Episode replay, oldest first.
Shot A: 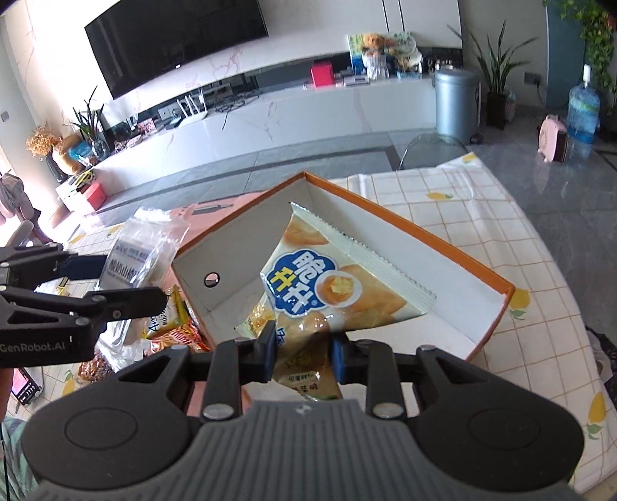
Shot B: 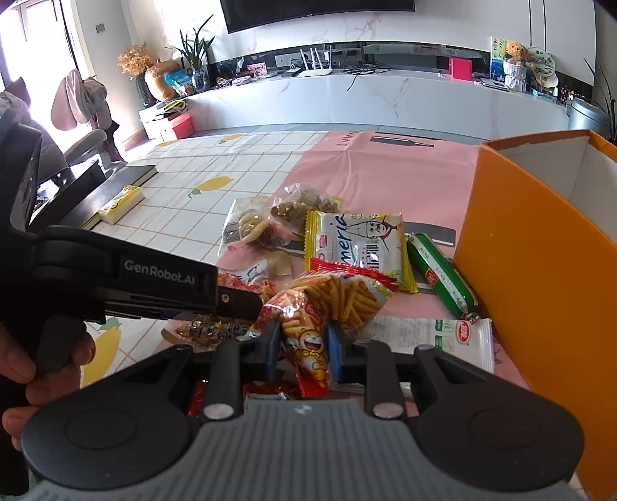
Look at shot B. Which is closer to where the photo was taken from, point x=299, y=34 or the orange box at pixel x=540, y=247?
The orange box at pixel x=540, y=247
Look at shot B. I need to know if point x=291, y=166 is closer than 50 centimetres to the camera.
Yes
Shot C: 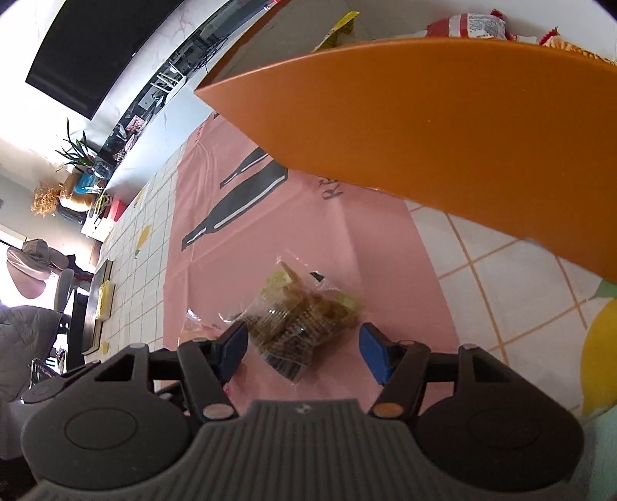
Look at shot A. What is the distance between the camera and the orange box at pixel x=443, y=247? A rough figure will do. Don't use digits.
Twenty-five centimetres
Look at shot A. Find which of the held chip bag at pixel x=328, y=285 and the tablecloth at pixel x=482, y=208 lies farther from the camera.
The tablecloth
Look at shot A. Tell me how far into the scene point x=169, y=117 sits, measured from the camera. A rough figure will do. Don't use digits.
One hundred seventy-seven centimetres
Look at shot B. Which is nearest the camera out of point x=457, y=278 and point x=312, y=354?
Point x=312, y=354
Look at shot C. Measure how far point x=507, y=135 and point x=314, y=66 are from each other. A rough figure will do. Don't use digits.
Eight centimetres
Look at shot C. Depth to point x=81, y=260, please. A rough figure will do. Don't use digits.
Two hundred sixteen centimetres
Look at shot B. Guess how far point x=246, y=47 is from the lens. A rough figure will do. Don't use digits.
One hundred sixty-two centimetres
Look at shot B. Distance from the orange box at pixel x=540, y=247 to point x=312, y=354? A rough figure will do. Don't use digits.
Thirteen centimetres
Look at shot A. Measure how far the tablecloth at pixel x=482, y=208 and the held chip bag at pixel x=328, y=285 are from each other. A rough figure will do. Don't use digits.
Forty-three centimetres
